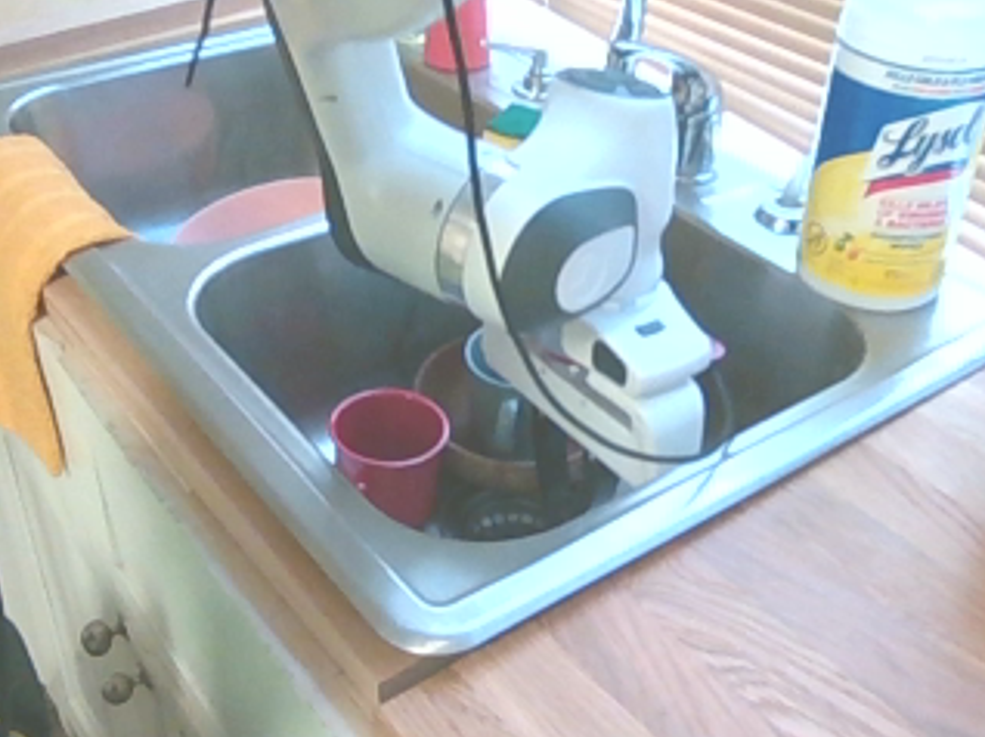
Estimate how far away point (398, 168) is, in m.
0.69
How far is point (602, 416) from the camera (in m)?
0.80
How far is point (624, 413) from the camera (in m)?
0.78
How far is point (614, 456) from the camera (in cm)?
80.0
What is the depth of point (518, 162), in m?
0.67
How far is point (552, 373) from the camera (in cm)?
83.6
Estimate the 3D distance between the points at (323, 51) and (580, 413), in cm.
32.8
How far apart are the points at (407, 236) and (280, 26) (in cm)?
14.0
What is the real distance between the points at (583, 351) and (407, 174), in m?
0.16
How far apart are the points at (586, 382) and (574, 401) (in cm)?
2.1
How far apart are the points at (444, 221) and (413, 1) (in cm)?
18.4
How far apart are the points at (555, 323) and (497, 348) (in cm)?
21.3
